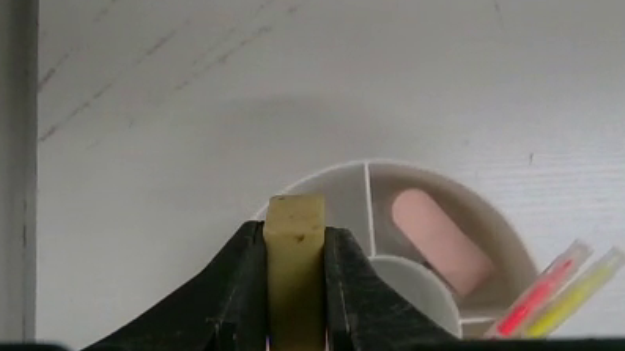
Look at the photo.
[INFO] the pink highlighter at (x=436, y=236) maximum length: 6.0 cm
[INFO] the pink highlighter at (x=436, y=236) grasp width: 2.2 cm
[INFO] closer to viewer the small beige eraser at (x=296, y=221) vs the pink highlighter at (x=436, y=236): the small beige eraser
